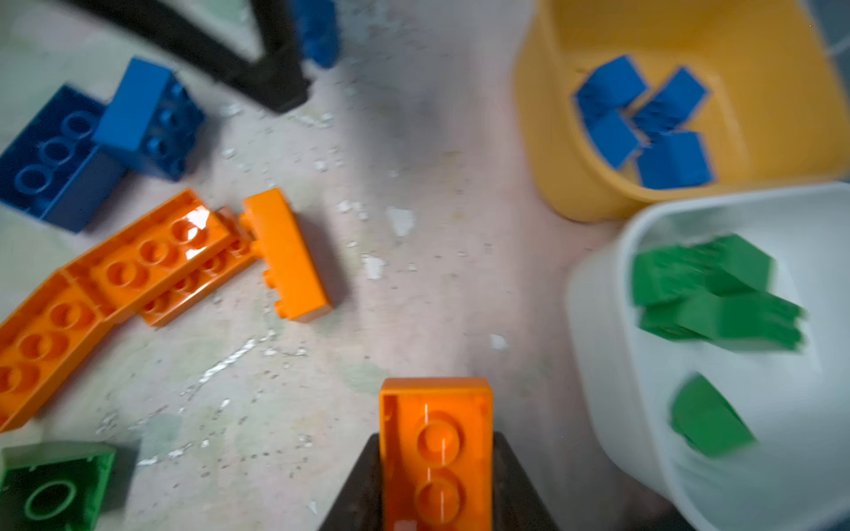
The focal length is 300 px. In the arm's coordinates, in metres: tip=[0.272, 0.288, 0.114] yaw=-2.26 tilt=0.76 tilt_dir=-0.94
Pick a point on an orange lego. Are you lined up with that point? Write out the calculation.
Orange lego: pixel (435, 412)
Where the gripper would land if it went straight down: (428, 447)
Error right in the picture ≈ -0.002 m
Error up in the picture ≈ 0.012 m
Picture right, in the arm's axes = (cos(yaw), sin(yaw)) = (cos(-2.26), sin(-2.26)) = (-0.636, -0.772)
Picture up, in the arm's axes = (-sin(yaw), cos(yaw)) = (0.772, -0.636)
Move = error right · picture right + error up · picture up = -0.002 · (-0.636, -0.772) + 0.012 · (0.772, -0.636) = (0.011, -0.006) m
New position = tip + move = (0.272, 0.288) + (0.011, -0.006) = (0.283, 0.282) m
Length of the move = √(0.011² + (-0.006)²) = 0.013 m
Lined up (within 0.02 m)? 0.013 < 0.02, so yes
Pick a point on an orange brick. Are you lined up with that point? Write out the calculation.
Orange brick: pixel (137, 264)
Where the gripper would land if it went straight down: (428, 447)
Error right in the picture ≈ -0.133 m
Error up in the picture ≈ 0.068 m
Picture right, in the arm's axes = (cos(yaw), sin(yaw)) = (cos(-2.26), sin(-2.26)) = (-0.636, -0.772)
Picture up, in the arm's axes = (-sin(yaw), cos(yaw)) = (0.772, -0.636)
Move = error right · picture right + error up · picture up = -0.133 · (-0.636, -0.772) + 0.068 · (0.772, -0.636) = (0.137, 0.059) m
New position = tip + move = (0.272, 0.288) + (0.137, 0.059) = (0.409, 0.347) m
Length of the move = √(0.137² + 0.059²) = 0.149 m
Lined up (within 0.02 m)? 0.149 ≥ 0.02, so no
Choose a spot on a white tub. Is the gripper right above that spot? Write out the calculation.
White tub: pixel (780, 485)
Where the gripper would land if it went straight down: (428, 447)
Error right in the picture ≈ 0.242 m
Error up in the picture ≈ -0.047 m
Picture right, in the arm's axes = (cos(yaw), sin(yaw)) = (cos(-2.26), sin(-2.26)) = (-0.636, -0.772)
Picture up, in the arm's axes = (-sin(yaw), cos(yaw)) = (0.772, -0.636)
Move = error right · picture right + error up · picture up = 0.242 · (-0.636, -0.772) + (-0.047) · (0.772, -0.636) = (-0.190, -0.157) m
New position = tip + move = (0.272, 0.288) + (-0.190, -0.157) = (0.082, 0.131) m
Length of the move = √((-0.190)² + (-0.157)²) = 0.246 m
Lined up (within 0.02 m)? 0.246 ≥ 0.02, so no
